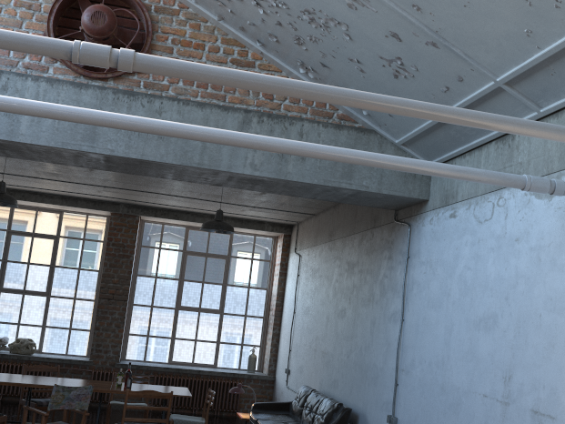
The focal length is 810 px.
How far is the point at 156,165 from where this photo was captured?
27.2ft

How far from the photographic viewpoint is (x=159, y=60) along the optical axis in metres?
3.64

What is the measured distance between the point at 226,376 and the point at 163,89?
905 centimetres

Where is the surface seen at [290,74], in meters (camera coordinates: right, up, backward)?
(0.09, 1.44, -8.42)

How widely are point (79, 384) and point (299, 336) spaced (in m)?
4.61

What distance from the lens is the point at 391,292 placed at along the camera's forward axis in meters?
9.41

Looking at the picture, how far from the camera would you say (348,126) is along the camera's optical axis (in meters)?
8.44

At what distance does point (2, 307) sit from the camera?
16.4m

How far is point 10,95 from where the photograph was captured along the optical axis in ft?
25.9

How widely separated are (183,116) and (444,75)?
285cm

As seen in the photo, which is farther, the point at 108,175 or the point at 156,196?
the point at 156,196

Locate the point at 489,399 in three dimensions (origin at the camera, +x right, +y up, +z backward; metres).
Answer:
(1.67, -1.52, -6.45)

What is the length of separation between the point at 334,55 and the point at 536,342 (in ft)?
10.5

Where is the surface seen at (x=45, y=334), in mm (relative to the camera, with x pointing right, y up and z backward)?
(-4679, -2419, -16476)

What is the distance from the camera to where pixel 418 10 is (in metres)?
5.79

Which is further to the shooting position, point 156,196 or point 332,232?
point 156,196

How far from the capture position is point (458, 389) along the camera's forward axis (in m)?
7.11

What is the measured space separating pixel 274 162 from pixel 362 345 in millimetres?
3233

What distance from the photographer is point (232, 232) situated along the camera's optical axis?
11592mm

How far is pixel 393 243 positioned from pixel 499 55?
418 cm

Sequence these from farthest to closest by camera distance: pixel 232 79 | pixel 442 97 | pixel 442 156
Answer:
1. pixel 442 156
2. pixel 442 97
3. pixel 232 79

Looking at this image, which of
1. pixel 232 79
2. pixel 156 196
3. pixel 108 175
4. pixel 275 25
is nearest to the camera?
pixel 232 79

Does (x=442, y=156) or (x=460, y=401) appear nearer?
(x=460, y=401)
